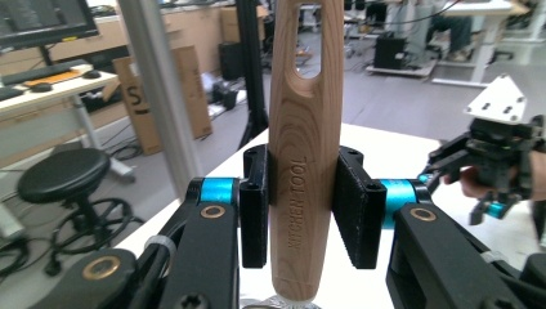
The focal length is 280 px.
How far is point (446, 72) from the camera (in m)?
3.108
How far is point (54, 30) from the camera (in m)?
1.473
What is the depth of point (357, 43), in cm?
424.3
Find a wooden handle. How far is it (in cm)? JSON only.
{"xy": [305, 99], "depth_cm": 8.8}
